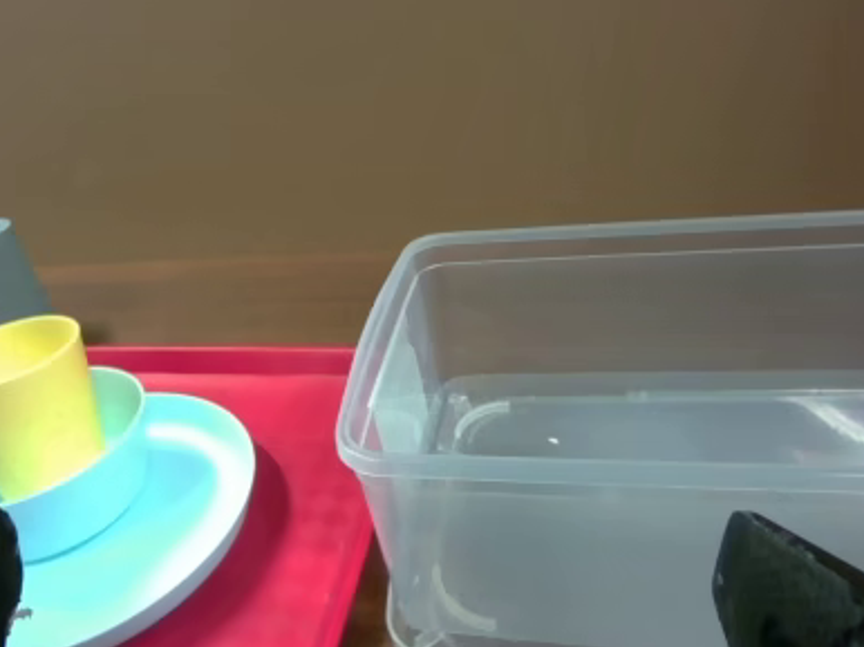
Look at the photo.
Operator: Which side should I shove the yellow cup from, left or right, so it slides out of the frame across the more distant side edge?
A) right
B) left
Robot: B)
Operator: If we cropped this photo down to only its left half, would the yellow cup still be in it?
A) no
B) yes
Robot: B)
